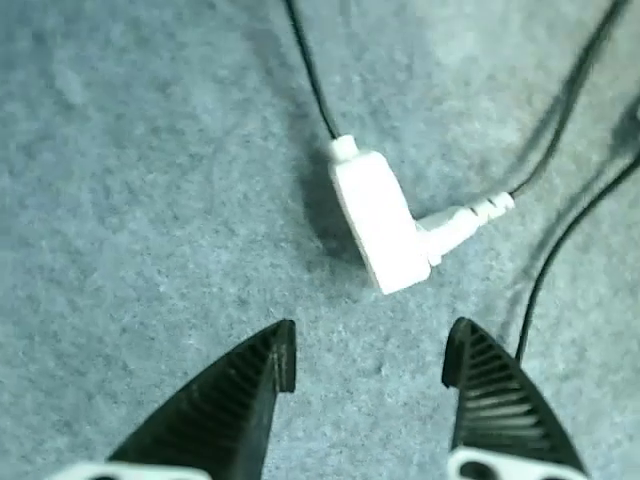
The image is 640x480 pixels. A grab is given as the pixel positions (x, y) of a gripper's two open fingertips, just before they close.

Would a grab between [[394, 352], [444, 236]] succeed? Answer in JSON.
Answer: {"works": false, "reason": "finger_hits_object"}

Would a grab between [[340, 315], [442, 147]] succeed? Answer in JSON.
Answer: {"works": true}

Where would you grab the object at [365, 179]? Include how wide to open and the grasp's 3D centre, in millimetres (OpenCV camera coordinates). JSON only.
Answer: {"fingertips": [[377, 298], [428, 172]], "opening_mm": 56, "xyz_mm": [29, -1, 182]}

